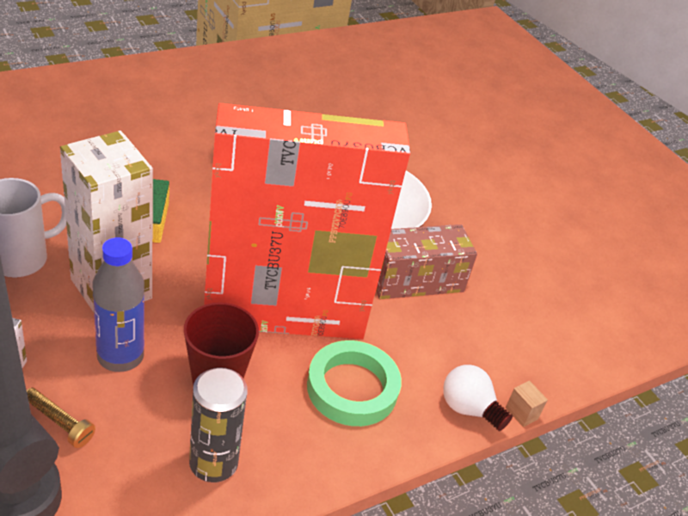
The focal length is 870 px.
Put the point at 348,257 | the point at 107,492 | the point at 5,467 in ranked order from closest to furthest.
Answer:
the point at 5,467
the point at 107,492
the point at 348,257

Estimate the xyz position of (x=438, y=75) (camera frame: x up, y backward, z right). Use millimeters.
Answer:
(340, -1624, 175)

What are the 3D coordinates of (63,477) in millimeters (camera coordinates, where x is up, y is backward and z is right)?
(-229, -909, -292)

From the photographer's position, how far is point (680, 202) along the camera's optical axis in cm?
144.4

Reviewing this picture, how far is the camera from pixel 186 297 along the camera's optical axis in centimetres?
112.0

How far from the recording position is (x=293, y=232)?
38.76 inches

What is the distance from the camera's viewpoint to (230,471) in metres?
0.925

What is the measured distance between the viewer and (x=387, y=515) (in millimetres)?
1930

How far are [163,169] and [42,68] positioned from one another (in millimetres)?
327

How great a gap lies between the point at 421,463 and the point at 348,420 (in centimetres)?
9.6

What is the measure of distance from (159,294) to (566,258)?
0.594 meters

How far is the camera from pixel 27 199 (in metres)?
1.100

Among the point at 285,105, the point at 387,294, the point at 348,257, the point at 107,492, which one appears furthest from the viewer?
the point at 285,105

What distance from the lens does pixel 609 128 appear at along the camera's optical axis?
62.16 inches

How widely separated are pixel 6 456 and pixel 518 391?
1.875ft

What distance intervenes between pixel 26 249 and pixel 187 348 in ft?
0.893

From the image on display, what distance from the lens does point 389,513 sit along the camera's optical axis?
1934 millimetres

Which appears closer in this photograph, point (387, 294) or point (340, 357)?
point (340, 357)

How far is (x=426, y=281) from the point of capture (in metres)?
1.169

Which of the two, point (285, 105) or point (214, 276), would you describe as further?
point (285, 105)

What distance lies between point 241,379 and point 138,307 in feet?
0.558

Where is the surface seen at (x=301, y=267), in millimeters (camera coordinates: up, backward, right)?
(-12, -1023, -50)

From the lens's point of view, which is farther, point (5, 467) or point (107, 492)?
point (107, 492)
